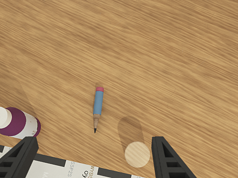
**Question:** Is the cylinder near (137,154) more than 700 millimeters from where the picture was taken?
[A] Yes
[B] No
**Answer:** B

**Question:** Figure out whether the marker near (97,106) or the spot at (186,9) is nearer the camera.
[A] the marker near (97,106)
[B] the spot at (186,9)
**Answer:** A

**Question:** How much distance separates the camera from the bottle near (18,123)?
[A] 84 millimeters
[B] 728 millimeters
[C] 173 millimeters
[D] 355 millimeters
**Answer:** D

